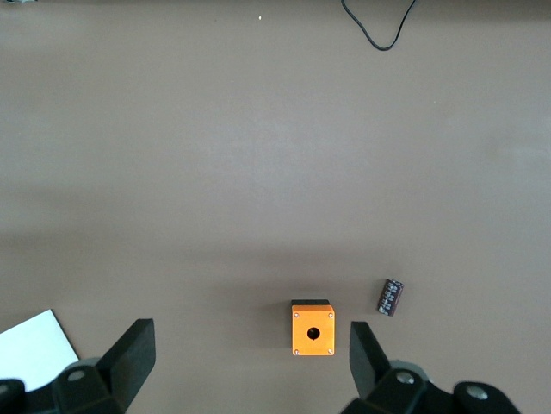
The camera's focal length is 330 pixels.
the spot at (508, 114) depth from viewpoint - 606mm
the spot at (380, 272) depth estimate - 627mm
range to the spot at (289, 398) - 644mm
camera depth of the spot at (21, 126) - 611mm
the spot at (234, 209) depth - 620mm
